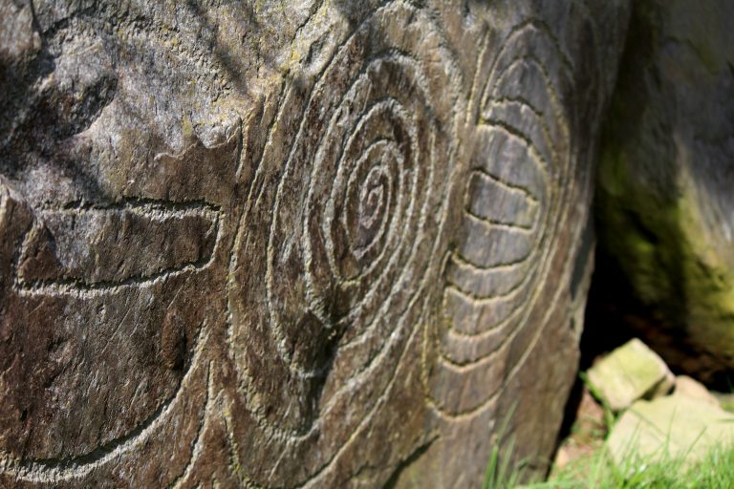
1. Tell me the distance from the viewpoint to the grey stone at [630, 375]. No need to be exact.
~2.5m.
